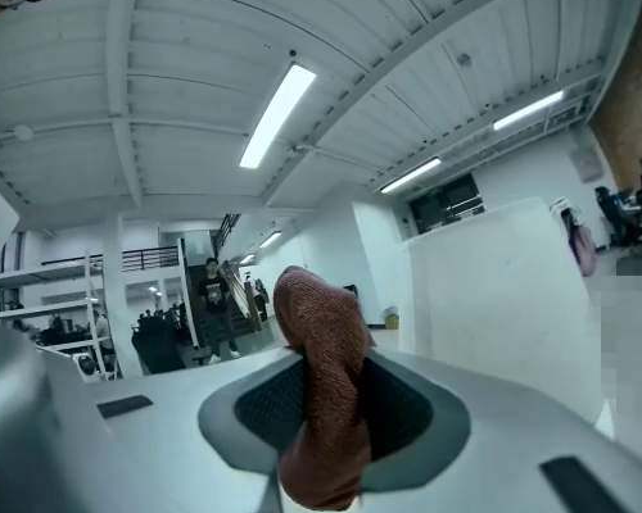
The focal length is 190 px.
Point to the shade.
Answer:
[502, 302]

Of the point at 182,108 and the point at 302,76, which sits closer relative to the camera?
the point at 302,76

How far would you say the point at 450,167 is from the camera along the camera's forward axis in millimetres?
3456

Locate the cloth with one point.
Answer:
(324,377)

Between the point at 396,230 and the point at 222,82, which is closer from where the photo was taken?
the point at 222,82

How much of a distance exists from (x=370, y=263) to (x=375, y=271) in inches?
6.96

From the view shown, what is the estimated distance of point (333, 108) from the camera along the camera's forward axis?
180.1 cm

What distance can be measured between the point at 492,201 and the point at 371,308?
343.3 cm

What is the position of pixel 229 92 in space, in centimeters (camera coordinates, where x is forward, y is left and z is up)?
(134.0, 84.9, 145.3)

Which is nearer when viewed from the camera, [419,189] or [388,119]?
[388,119]

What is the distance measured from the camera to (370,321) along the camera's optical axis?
3.35 meters

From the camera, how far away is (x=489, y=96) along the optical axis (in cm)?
160.5

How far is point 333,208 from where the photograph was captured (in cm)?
375.7

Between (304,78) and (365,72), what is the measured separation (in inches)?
31.60

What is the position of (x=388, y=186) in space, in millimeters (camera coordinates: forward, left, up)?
(3186, -1185, 1241)

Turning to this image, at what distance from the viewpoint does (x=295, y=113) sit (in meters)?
1.79

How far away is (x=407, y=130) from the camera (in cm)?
234.4

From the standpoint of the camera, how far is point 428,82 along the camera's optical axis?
4.971 feet

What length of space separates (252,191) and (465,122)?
12.114 feet
